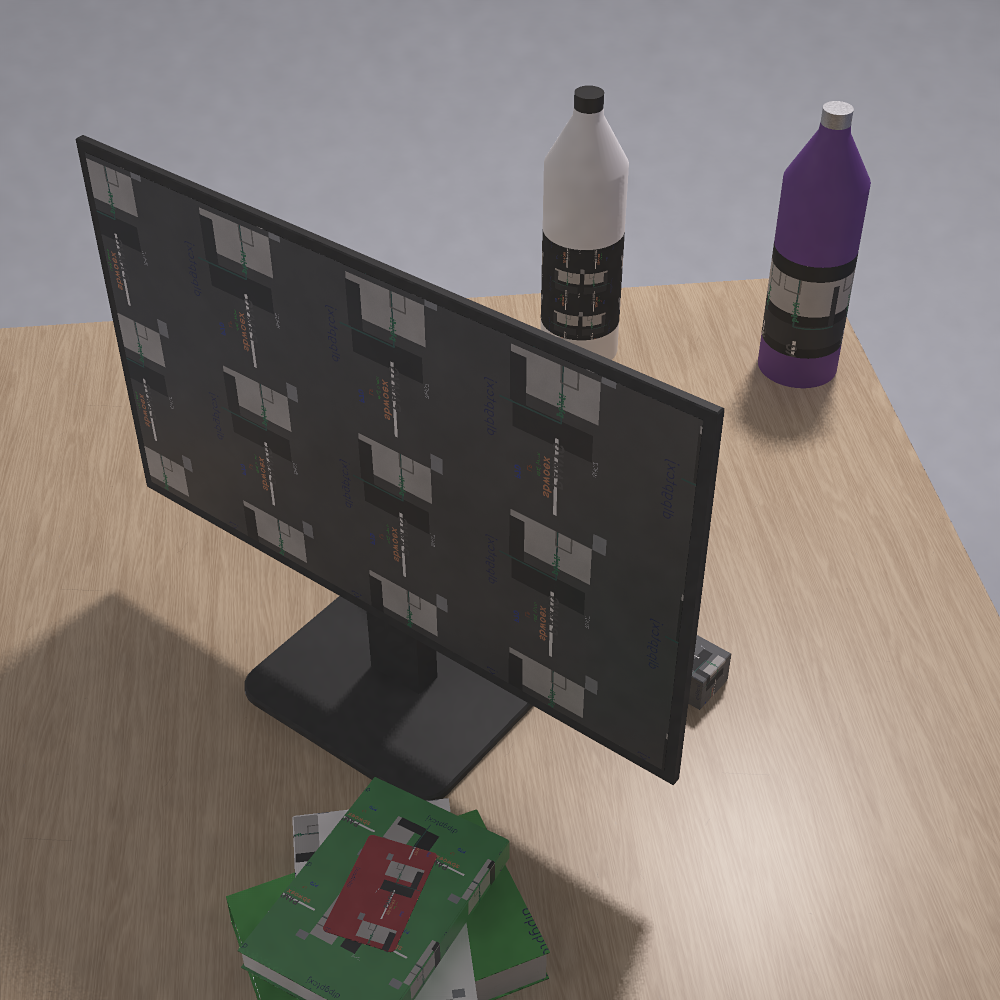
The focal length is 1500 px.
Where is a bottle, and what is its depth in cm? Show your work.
Pixel: (584, 229)
Endpoints: (543, 219), (624, 223)
Span in pixels = √((624 - 543)² + (223 - 219)²) = 81 px
True span ≈ 8.5 cm
Depth = focal length · true span / span in pixels = 1500 · 8.5 / 81 = 157.4 cm
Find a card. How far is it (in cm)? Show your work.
Pixel: (380, 893)
Endpoints: (348, 878), (413, 907)
Span in pixels = √((413 - 348)² + (907 - 878)²) = 71 px
True span ≈ 5.2 cm
Depth = focal length · true span / span in pixels = 1500 · 5.2 / 71 = 109.9 cm
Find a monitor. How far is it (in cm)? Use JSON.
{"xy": [412, 484], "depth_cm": 112.1}
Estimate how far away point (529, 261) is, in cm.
339.2
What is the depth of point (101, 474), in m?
1.538
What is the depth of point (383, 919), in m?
1.051
